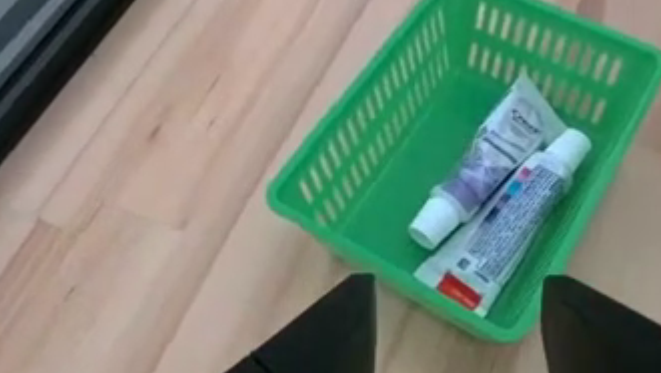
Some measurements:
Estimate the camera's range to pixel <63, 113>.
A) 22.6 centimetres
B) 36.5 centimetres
B

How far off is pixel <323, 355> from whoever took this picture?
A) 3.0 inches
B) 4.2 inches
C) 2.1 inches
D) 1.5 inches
A

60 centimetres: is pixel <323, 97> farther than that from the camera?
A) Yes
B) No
B

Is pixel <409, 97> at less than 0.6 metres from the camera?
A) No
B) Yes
B

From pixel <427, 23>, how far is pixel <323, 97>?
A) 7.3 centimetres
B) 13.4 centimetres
A

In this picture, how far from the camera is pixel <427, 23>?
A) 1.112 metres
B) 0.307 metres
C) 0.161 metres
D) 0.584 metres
B

